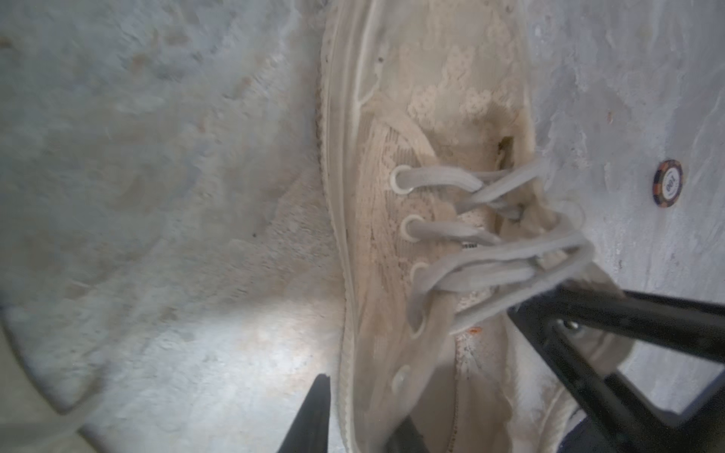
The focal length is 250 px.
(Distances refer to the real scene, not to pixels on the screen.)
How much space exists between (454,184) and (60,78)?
15.1cm

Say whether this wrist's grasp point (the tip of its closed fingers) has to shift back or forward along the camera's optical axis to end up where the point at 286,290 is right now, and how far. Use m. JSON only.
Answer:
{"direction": "forward", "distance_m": 0.032}

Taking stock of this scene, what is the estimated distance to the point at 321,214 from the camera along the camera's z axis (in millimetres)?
129

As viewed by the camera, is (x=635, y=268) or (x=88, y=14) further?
(x=635, y=268)

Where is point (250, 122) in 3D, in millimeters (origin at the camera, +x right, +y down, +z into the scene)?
(-46, -49, 115)

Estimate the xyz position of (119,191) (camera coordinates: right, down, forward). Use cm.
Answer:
(-9.4, -1.7, 10.2)

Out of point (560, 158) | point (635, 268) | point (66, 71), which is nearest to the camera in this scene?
point (66, 71)

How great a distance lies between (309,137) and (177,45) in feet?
0.200

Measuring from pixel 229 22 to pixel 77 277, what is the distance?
0.381 ft

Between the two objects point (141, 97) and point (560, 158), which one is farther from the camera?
point (560, 158)

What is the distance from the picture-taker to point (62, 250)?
99mm

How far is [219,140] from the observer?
11.2cm

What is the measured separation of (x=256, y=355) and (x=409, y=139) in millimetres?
118

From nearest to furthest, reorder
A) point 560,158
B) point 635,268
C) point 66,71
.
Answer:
point 66,71 → point 560,158 → point 635,268

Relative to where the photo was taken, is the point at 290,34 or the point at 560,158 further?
the point at 560,158

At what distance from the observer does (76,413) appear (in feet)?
0.348

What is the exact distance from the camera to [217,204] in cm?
11.4

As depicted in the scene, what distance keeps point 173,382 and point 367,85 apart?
0.152 m

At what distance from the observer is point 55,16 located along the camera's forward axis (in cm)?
9.1

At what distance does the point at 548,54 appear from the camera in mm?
164

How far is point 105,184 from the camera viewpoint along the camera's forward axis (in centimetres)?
10.1

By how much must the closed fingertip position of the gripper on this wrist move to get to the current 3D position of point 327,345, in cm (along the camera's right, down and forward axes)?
(-1.3, 0.4, 4.2)

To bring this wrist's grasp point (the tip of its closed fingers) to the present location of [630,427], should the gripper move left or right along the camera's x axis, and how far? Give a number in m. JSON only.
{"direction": "right", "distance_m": 0.093}

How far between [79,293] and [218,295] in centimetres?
5.1

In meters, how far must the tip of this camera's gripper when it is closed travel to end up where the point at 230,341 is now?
0.064

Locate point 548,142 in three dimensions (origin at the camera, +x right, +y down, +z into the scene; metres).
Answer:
(0.135, -0.061, 0.172)

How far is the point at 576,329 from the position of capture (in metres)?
0.107
